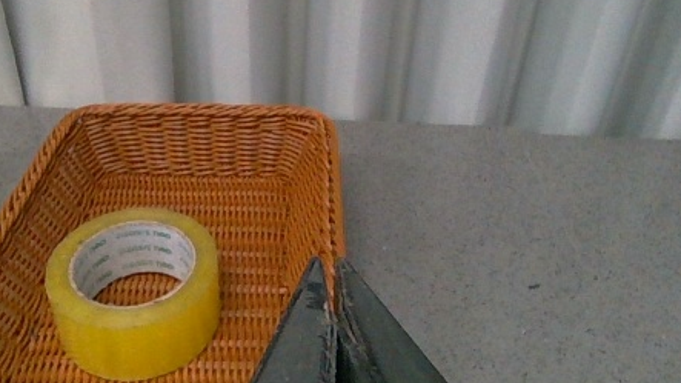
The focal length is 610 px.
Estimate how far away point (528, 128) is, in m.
0.708
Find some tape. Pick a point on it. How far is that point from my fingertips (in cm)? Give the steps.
Where the fingertips would meet: at (310, 272), depth: about 10.0 cm
Tape: at (140, 342), depth: about 36.0 cm
Ahead = object depth - fingertip depth = 36.0 - 10.0 = 26.0 cm
Right of the fingertips: about -8.0 cm
Down from the fingertips: about 10.0 cm
Distance = sqrt(ahead^2 + right^2 + down^2) = sqrt(26.0^2 + (-8.0)^2 + 10.0^2) = 29.0 cm
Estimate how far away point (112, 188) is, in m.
0.554
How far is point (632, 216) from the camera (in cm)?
54.2
